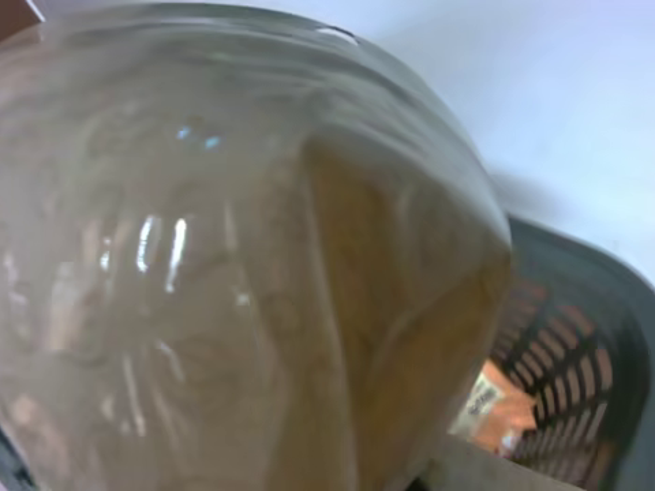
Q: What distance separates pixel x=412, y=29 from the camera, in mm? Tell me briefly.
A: The image puts pixel x=412, y=29 at a depth of 395 millimetres.
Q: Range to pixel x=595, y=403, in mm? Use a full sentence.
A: Relative to the camera, pixel x=595, y=403 sits at a depth of 265 millimetres.
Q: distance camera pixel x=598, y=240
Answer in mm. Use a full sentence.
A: In this image, the depth of pixel x=598, y=240 is roughly 464 millimetres.
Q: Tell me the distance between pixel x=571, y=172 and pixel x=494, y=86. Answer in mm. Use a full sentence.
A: Pixel x=494, y=86 lies at a distance from pixel x=571, y=172 of about 113 millimetres.
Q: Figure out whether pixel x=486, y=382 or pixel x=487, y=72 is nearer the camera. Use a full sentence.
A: Of the two, pixel x=487, y=72 and pixel x=486, y=382, the one nearest the camera is pixel x=486, y=382.
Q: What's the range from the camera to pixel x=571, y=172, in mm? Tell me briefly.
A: Measured from the camera, pixel x=571, y=172 is 417 millimetres away.
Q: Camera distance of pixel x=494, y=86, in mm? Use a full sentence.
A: From the look of it, pixel x=494, y=86 is 393 millimetres from the camera.
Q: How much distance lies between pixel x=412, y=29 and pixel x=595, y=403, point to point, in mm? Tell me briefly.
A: Pixel x=412, y=29 and pixel x=595, y=403 are 329 millimetres apart.
